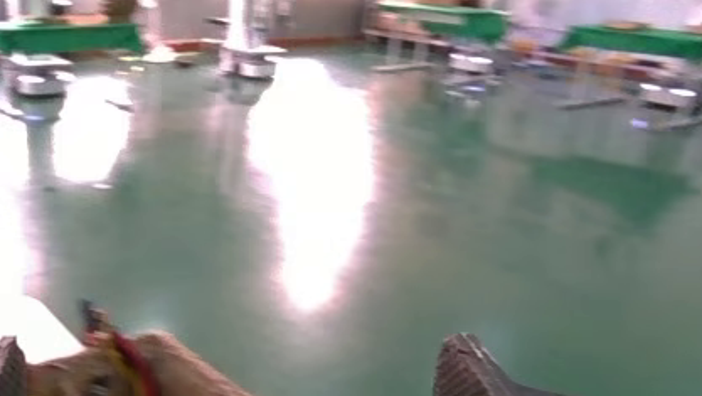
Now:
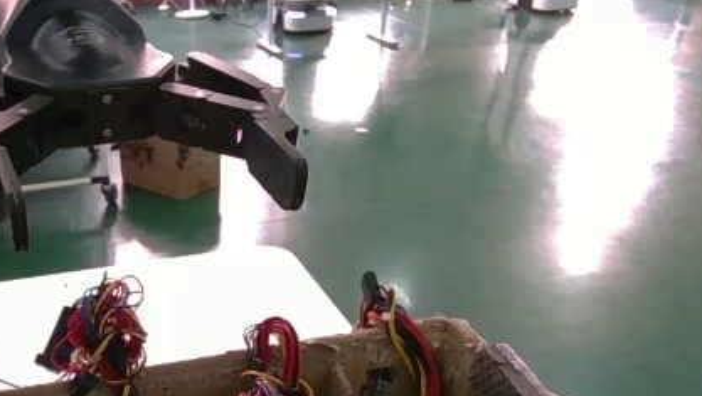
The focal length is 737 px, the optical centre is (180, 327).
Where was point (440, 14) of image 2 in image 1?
[167, 79]
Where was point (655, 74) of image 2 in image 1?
[348, 130]
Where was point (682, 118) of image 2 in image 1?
[373, 167]
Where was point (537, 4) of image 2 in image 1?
[247, 71]
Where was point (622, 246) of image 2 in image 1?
[332, 276]
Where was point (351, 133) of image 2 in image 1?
[92, 190]
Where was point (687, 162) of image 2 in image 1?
[376, 203]
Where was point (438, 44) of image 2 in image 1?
[167, 106]
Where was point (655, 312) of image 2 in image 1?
[362, 329]
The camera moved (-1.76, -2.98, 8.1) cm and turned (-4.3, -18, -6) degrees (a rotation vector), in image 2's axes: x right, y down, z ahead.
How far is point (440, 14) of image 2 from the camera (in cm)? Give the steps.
Same point in image 1: (167, 79)
Lens distortion: small
Without the rotation = (167, 79) rotated by (4.3, 18, 6) degrees = (440, 13)
Parallax in y = 13 - 14 = -1 px, too small to triangulate
Depth by eye ≈ 657.4 cm
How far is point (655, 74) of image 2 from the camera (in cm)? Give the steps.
Same point in image 1: (348, 130)
Lens distortion: small
Without the rotation = (348, 130) rotated by (4.3, 18, 6) degrees = (656, 72)
Parallax in y = 72 - 74 = -2 px, too small to triangulate
Depth by eye ≈ 482.2 cm
